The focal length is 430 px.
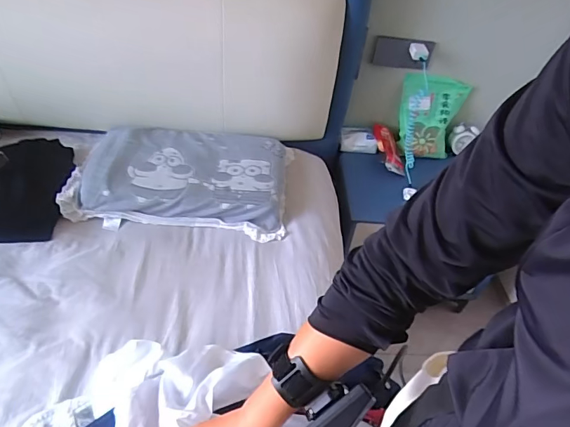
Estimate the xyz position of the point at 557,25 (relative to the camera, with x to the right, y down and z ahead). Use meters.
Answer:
(0.812, -0.561, 1.277)

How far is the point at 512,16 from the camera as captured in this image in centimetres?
123.6

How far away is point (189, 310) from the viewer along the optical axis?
0.91 meters

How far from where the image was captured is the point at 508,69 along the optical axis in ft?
4.37

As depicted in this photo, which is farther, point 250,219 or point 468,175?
point 250,219

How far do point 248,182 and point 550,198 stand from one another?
906 mm

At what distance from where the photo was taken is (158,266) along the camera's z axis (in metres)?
1.00

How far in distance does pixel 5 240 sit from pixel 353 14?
1.07 meters

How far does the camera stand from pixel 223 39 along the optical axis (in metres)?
1.22

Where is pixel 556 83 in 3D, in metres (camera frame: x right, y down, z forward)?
(0.144, -0.069, 0.228)

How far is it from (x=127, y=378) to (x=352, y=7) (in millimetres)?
1064

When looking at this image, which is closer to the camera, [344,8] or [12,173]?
[12,173]

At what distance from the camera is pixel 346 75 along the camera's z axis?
52.50 inches

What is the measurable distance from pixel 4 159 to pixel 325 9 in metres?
0.89

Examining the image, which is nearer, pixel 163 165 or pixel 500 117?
pixel 500 117

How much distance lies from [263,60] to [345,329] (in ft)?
3.64

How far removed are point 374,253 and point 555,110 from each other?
0.569 feet

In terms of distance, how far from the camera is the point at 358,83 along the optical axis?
137.0cm

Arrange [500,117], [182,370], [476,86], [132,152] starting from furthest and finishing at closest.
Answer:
[476,86], [132,152], [182,370], [500,117]

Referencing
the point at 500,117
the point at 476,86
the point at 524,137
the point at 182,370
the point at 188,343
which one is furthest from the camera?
the point at 476,86

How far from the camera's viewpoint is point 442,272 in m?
0.32

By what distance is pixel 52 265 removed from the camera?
3.159 feet

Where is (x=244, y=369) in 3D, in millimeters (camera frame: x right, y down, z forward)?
(-62, 240, 661)
